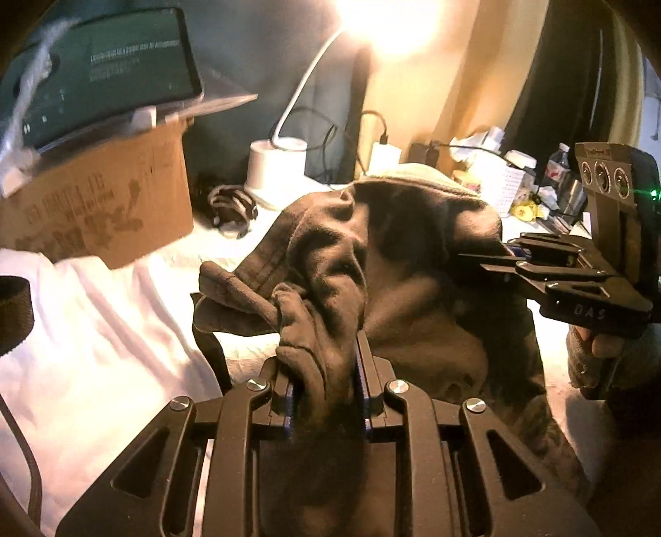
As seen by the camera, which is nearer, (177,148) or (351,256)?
(351,256)

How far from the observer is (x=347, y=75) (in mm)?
277

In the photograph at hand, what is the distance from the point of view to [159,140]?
0.151 m

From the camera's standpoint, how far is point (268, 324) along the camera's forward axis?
0.111m

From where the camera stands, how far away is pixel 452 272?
138mm

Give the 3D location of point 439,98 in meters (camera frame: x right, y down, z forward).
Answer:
(0.185, -0.290, 0.318)

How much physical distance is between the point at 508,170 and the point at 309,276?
0.450m

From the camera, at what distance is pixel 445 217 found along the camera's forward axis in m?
0.128

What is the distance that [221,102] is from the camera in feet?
0.558

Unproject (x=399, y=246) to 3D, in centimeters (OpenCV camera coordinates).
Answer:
(3.9, -1.5, 13.5)

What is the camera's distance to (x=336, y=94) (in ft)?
0.975

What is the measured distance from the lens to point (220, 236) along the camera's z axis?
24.8 cm

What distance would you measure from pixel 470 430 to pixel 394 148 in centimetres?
38.6

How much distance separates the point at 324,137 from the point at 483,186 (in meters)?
0.308

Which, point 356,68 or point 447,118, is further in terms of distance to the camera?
point 447,118

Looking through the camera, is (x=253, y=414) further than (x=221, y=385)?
No

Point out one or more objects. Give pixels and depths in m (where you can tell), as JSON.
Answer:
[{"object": "tablet", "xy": [103, 70]}, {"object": "dark brown knit garment", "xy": [413, 264], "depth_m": 0.135}, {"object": "white cloth", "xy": [83, 330]}, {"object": "cardboard box", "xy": [103, 206]}]

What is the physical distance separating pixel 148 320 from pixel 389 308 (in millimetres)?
143
